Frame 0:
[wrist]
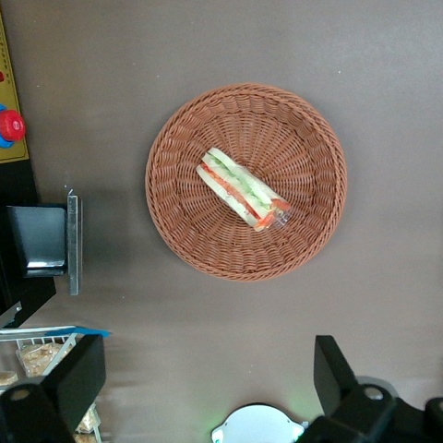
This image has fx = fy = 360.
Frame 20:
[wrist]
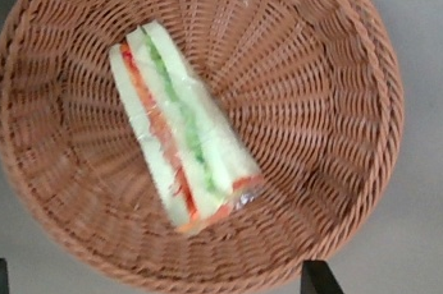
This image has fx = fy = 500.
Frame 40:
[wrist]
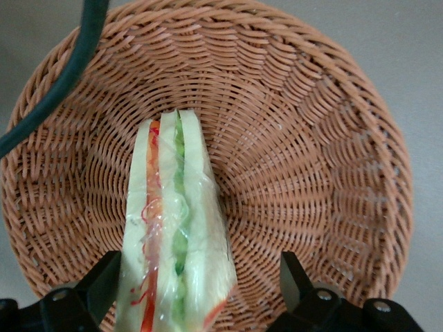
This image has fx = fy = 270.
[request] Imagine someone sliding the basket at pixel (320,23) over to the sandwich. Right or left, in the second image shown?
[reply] left
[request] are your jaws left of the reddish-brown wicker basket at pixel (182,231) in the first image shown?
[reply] no
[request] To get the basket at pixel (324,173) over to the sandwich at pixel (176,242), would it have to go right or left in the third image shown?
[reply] left
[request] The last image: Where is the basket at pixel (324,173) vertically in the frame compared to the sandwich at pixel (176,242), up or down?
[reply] up
